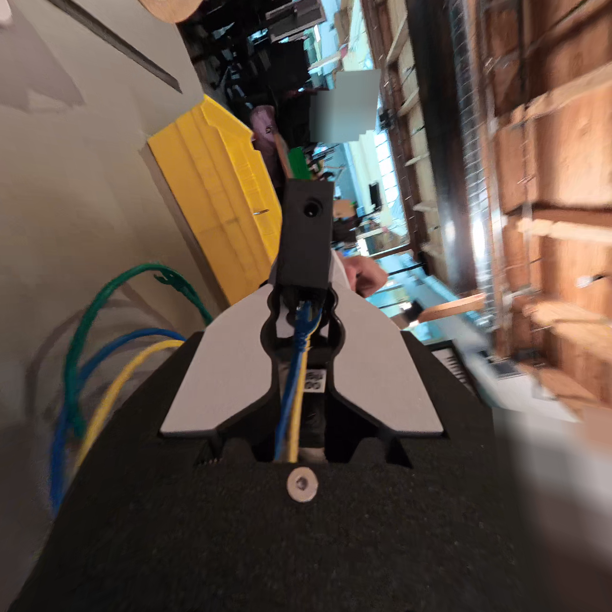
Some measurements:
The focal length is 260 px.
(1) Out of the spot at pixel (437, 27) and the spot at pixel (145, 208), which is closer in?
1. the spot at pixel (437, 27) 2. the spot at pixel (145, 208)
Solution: 2. the spot at pixel (145, 208)
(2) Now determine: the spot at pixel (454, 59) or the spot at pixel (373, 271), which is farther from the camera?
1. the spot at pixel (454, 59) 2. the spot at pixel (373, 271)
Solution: 1. the spot at pixel (454, 59)
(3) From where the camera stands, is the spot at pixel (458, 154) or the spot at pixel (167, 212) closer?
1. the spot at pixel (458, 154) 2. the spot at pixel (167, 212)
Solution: 2. the spot at pixel (167, 212)
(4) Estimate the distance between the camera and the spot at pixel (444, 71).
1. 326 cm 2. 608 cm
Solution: 1. 326 cm
